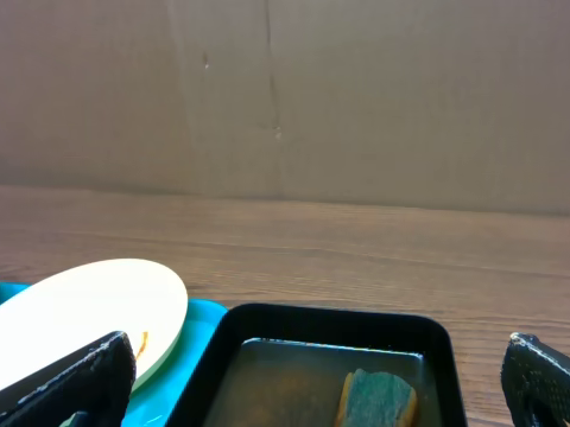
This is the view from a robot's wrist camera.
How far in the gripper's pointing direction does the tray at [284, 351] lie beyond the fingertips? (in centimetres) approximately 18.3 cm
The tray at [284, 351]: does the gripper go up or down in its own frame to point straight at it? down
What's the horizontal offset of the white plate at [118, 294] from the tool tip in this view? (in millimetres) 202 mm left
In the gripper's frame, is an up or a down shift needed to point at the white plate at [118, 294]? down
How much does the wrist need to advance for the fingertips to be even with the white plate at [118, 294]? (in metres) approximately 0.245 m
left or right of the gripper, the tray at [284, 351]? left
